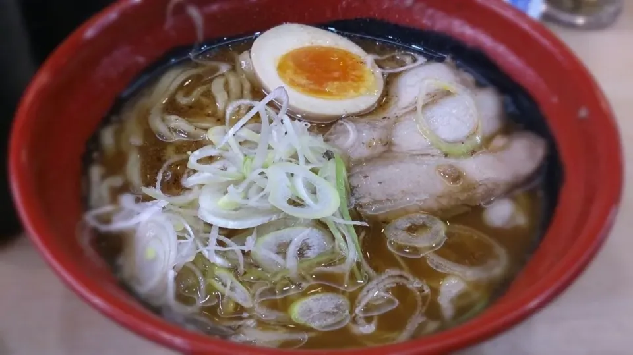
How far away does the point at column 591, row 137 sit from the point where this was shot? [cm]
28.7 centimeters
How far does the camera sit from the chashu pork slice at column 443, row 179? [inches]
12.2 inches
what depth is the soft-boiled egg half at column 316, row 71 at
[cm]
33.7 centimeters
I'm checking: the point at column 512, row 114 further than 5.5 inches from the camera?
yes
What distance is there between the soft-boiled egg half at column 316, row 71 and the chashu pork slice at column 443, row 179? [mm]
67 millimeters
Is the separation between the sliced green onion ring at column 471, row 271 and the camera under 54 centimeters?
yes
